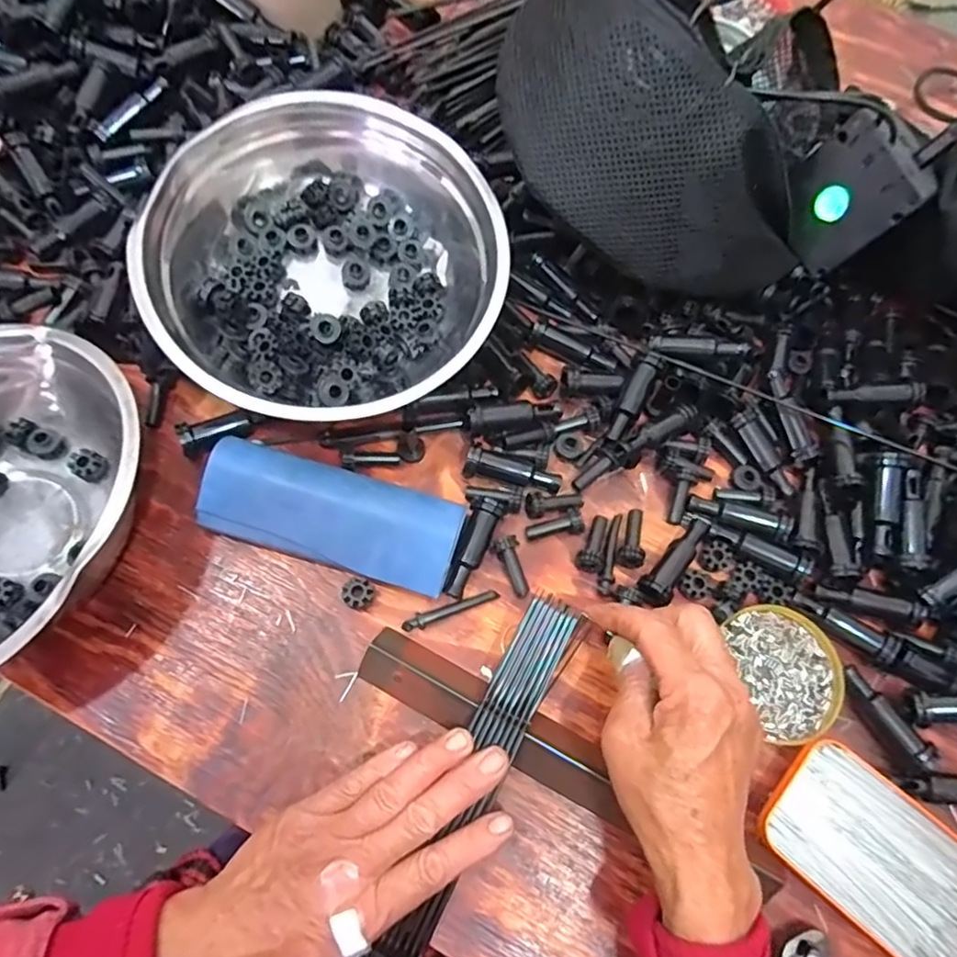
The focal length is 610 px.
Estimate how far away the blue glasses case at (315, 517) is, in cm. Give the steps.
Endpoints: (200, 478), (455, 553)
True size ~ 16.7 cm
Apparent size = sqrt((455 - 200)**2 + (553 - 478)**2) = 266 px
Depth = focal length * true size / apparent size = 610 * 16.7 / 266 = 38.3 cm
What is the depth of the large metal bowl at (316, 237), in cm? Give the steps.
Endpoints: (124, 256), (510, 256)
True size ~ 25.0 cm
Apparent size = 510 - 124 = 386 px
Depth = focal length * true size / apparent size = 610 * 25.0 / 386 = 39.5 cm
